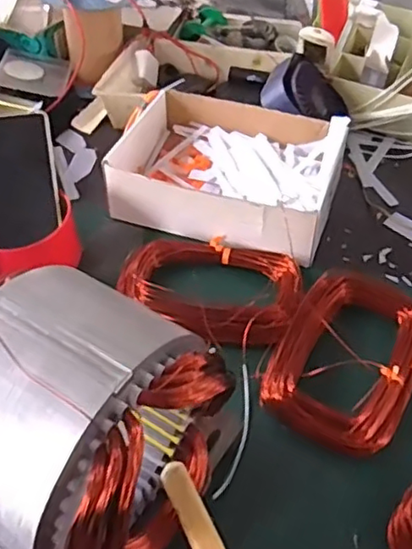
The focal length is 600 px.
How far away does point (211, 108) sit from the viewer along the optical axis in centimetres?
76.8

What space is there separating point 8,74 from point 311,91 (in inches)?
17.57

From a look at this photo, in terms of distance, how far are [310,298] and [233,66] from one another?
1.481ft

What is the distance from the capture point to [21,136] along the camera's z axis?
2.108 ft

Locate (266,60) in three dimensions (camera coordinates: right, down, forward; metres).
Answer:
(0.088, -0.315, 0.851)

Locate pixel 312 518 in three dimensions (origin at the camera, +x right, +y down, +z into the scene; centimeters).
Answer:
(8.4, 18.8, 47.8)

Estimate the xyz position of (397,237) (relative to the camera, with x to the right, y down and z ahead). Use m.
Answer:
(0.224, -0.044, 0.686)

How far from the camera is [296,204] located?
68.3 cm

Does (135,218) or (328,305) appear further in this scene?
(135,218)

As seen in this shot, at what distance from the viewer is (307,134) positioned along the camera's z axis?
747 millimetres

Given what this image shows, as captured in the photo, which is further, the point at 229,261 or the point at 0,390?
the point at 229,261

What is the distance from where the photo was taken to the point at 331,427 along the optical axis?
508mm

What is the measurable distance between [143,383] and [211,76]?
0.673 meters

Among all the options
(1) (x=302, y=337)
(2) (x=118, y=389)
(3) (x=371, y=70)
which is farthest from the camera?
(3) (x=371, y=70)

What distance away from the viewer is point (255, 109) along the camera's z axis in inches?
29.79

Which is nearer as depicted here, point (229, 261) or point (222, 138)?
point (229, 261)

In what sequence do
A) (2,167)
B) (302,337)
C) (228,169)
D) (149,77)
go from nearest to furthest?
(302,337)
(2,167)
(228,169)
(149,77)

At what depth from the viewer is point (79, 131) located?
2.770 feet

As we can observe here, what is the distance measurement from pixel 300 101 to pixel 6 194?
14.50 inches

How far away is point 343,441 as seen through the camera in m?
0.500

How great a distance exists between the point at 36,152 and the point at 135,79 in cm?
28.6

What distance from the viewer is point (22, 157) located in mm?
642

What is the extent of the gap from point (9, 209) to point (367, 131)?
1.622 feet
